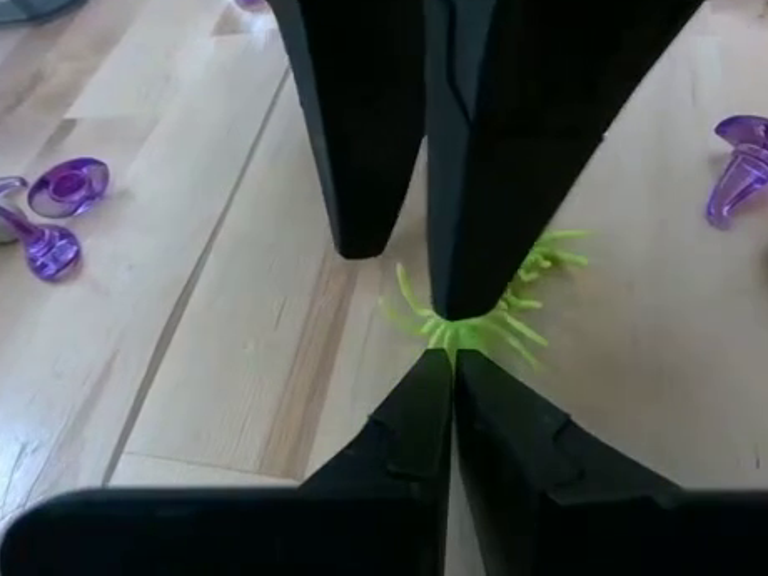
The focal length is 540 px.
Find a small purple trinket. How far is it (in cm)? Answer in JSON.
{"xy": [69, 189], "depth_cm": 16.4}
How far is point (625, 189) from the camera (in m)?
0.13
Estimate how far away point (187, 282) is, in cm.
14.1
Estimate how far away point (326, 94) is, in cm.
11.1
